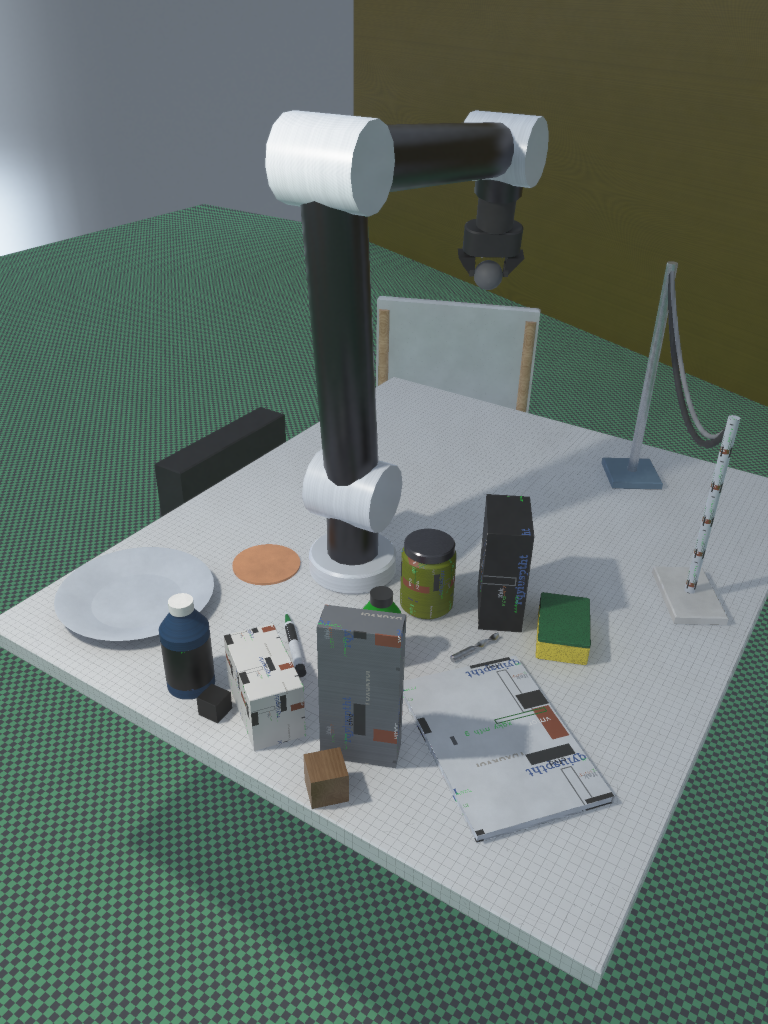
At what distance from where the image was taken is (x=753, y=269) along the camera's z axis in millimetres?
3624

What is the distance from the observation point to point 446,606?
4.028 ft

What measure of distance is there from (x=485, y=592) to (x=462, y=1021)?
854 mm

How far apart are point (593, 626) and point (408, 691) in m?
0.307

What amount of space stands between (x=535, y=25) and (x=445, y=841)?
4338 millimetres

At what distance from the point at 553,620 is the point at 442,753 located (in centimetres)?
27.4

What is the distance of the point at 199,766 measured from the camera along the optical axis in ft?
6.530

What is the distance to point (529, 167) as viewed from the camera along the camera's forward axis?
1312mm

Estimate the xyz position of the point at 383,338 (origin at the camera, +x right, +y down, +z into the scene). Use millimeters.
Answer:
(-1, -459, 2278)

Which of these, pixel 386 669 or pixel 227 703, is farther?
pixel 227 703

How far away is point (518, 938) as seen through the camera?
0.845 meters

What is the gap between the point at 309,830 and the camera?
1847 millimetres

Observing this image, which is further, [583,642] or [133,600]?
[133,600]

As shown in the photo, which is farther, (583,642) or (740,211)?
(740,211)

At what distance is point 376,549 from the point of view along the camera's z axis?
1298 mm

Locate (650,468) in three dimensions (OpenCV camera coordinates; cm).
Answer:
(49.5, -8.1, 159.9)

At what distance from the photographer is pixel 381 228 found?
5790 mm

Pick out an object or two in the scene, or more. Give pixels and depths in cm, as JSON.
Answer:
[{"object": "box", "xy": [265, 686], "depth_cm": 99.5}, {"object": "coaster", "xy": [266, 564], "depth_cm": 133.4}]
